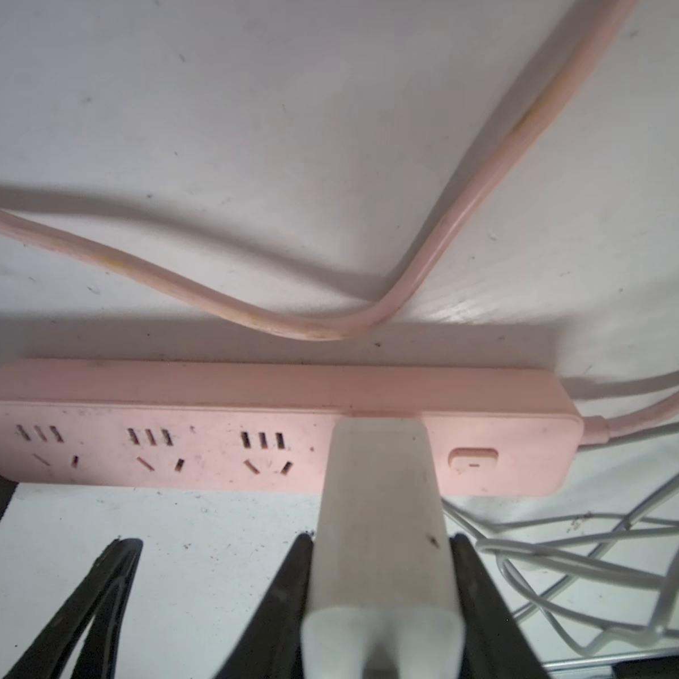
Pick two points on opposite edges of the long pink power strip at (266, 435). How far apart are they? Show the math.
True size ≈ 4.7 cm
Opposite edges: (265, 490), (268, 364)
Apparent size = sqrt((268 - 265)^2 + (490 - 364)^2) = 126 px
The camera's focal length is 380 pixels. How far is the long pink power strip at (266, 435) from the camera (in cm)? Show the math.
Depth = focal length * true size / apparent size = 380 * 4.7 / 126 = 14.2 cm
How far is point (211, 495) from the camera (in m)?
0.20
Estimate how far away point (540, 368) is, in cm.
15.4
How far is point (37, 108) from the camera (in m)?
0.11
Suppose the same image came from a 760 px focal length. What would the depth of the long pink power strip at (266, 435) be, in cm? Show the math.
Depth = focal length * true size / apparent size = 760 * 4.7 / 126 = 28.3 cm
